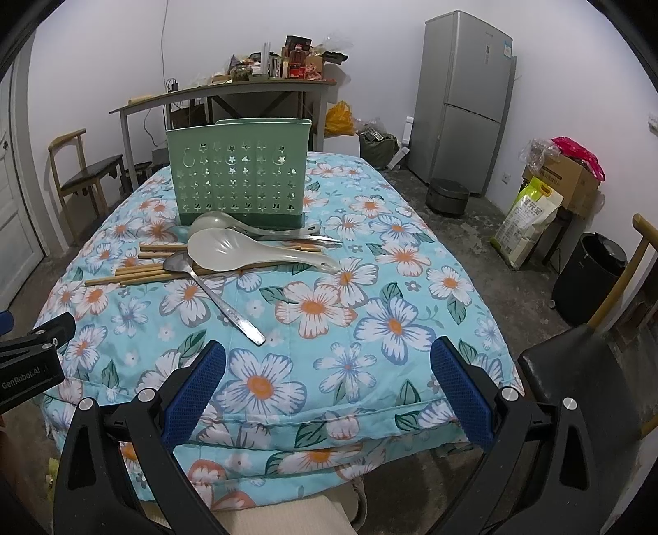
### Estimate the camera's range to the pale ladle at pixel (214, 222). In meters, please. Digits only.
0.278

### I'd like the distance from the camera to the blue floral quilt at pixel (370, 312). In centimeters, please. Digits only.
23.0

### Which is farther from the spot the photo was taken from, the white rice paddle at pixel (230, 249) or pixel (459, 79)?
pixel (459, 79)

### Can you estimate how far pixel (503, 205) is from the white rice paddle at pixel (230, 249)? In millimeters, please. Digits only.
2336

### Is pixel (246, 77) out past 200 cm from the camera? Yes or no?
no

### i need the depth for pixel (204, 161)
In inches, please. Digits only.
10.4

